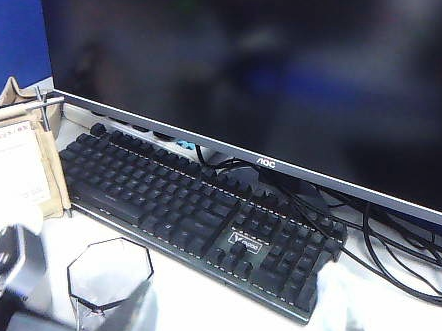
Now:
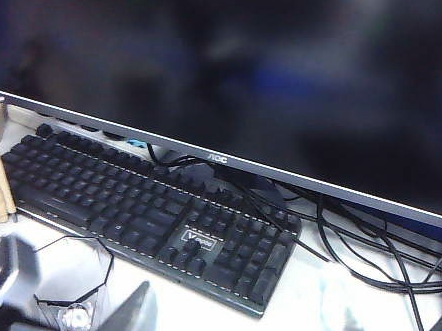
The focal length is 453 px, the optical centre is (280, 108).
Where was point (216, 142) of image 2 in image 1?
[261, 146]
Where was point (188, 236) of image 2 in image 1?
[235, 238]
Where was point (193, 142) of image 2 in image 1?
[240, 145]
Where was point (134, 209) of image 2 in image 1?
[183, 209]
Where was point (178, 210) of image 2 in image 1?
[225, 212]
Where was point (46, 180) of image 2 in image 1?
[100, 178]
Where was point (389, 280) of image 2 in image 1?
[436, 293]
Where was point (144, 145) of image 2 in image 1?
[192, 146]
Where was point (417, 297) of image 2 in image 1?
out of view
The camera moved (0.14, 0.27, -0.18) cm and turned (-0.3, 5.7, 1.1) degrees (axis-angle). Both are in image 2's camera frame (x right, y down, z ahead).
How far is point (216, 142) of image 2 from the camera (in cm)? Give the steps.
In image 1: (261, 146)
Lens distortion: small
Without the rotation = (261, 146) rotated by (0.3, -5.7, -1.1) degrees = (216, 145)
Parallax in y = 145 - 142 = 3 px, too small to triangulate
Estimated depth ~ 54.7 cm
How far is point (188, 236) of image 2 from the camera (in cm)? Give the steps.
In image 1: (235, 238)
Lens distortion: small
Without the rotation = (235, 238) rotated by (0.3, -5.7, -1.1) degrees = (192, 239)
Parallax in x = 192 - 188 = 4 px, too small to triangulate
Estimated depth ~ 57.4 cm
